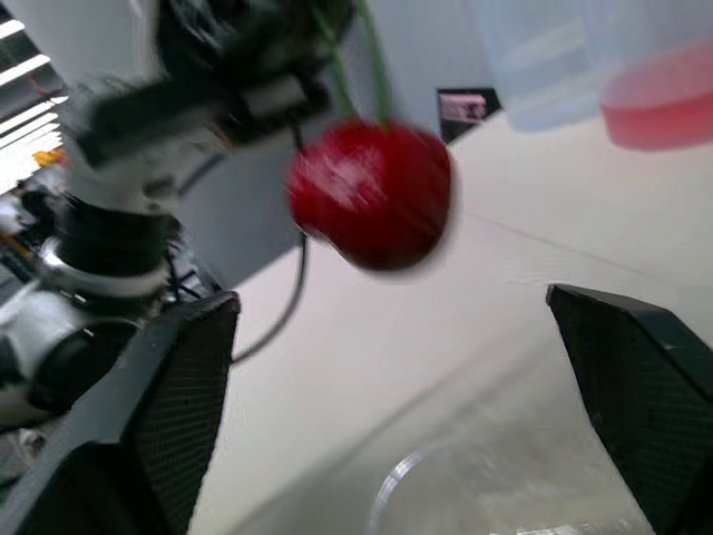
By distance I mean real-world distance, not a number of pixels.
Input: Any idea how far pixel 604,123 is from pixel 275,517?
Output: 58.1 cm
Input: How much deeper does pixel 380,397 sit in the image than pixel 342,151?
Output: 26.8 cm
Input: Which is closer: pixel 348,149, pixel 604,123?
Output: pixel 348,149
Input: depth check: pixel 223,132 beyond pixel 275,517?
Output: no
Input: Is pixel 402,222 nearer than 4 cm to the camera or not?
Output: no
Input: Using depth, how far is pixel 223,132 from pixel 402,222?
Output: 9.3 cm
